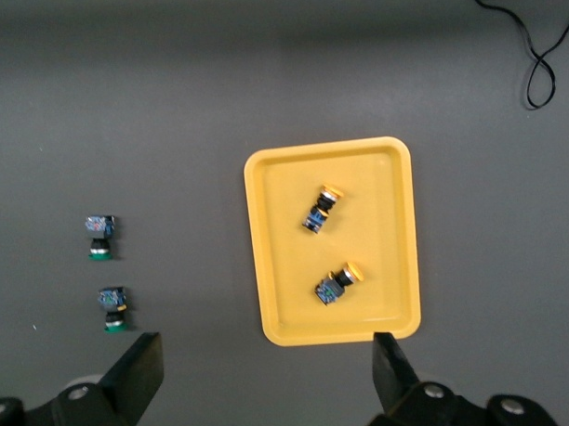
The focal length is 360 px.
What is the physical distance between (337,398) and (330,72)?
0.57m

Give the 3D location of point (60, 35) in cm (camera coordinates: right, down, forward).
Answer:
(-38.5, -30.6, 61.9)

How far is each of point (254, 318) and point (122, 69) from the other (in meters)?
0.49

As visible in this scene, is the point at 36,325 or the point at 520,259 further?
the point at 36,325

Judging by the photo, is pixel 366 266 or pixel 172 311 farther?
pixel 172 311

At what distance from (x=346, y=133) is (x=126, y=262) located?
453 millimetres

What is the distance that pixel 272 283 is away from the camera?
0.63 meters

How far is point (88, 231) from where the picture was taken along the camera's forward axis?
2.075 ft

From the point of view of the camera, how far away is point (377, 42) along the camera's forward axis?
57.5 cm

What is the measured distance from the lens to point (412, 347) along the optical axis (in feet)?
2.05

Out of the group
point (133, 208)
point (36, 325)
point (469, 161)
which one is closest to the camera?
point (469, 161)

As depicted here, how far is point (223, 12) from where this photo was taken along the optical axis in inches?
23.27

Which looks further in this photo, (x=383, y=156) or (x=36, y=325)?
(x=36, y=325)

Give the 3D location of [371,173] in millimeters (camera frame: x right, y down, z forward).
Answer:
(144, -66, 596)

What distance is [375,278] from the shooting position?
0.61m

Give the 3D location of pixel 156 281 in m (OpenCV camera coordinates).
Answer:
(-0.234, 0.126, 0.654)

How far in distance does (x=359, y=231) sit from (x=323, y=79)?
259mm

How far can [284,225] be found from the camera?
24.38 inches

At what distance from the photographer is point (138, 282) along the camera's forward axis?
2.156 ft

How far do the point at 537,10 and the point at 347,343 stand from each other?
615mm

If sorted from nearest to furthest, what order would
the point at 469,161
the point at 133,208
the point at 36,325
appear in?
the point at 469,161
the point at 133,208
the point at 36,325

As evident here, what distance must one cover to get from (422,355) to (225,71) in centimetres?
59.6

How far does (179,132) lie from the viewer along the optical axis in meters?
0.62
